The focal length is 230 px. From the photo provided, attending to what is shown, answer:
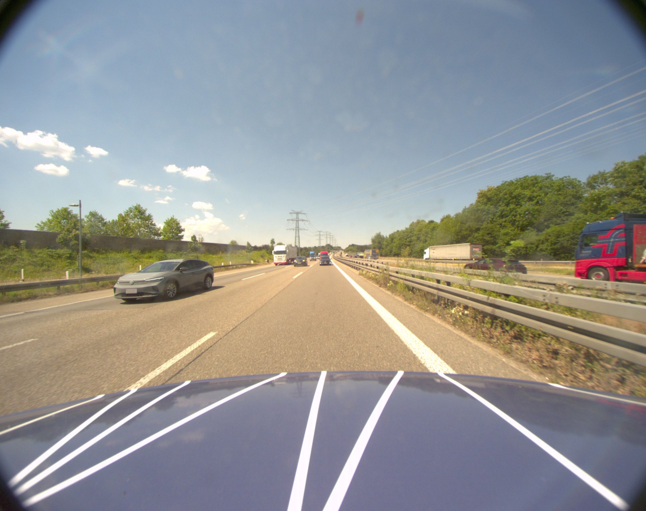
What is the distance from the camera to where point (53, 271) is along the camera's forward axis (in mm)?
24767

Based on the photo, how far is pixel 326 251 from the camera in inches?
2056

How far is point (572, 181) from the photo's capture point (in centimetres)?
4420

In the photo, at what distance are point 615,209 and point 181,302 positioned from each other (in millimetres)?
50716

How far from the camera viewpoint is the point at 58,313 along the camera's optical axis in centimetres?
798

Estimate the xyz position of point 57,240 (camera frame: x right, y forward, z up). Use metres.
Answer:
(-32.89, 27.94, 2.11)

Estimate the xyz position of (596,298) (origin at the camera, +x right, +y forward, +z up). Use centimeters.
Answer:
(584, 486, -86)

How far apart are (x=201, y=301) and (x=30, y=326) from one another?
4280 mm

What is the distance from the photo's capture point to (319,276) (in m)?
18.0

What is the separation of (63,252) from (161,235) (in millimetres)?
20255

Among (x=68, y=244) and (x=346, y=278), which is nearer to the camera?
(x=346, y=278)

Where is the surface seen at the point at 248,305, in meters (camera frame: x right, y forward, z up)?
(-2.67, 8.00, -1.67)

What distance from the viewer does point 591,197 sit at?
35.3m

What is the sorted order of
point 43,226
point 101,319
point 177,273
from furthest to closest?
point 43,226 > point 177,273 > point 101,319

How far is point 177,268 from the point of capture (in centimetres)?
983

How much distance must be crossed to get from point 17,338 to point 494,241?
64.2 m

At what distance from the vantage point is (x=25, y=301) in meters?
10.1

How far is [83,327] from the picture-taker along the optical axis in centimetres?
596

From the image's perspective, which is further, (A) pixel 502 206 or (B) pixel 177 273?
(A) pixel 502 206

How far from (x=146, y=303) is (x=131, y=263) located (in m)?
32.0

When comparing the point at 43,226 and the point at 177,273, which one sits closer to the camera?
the point at 177,273

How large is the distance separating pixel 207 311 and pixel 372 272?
1018 centimetres

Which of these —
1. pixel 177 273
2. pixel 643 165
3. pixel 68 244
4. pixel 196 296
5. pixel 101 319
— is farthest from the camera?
pixel 643 165
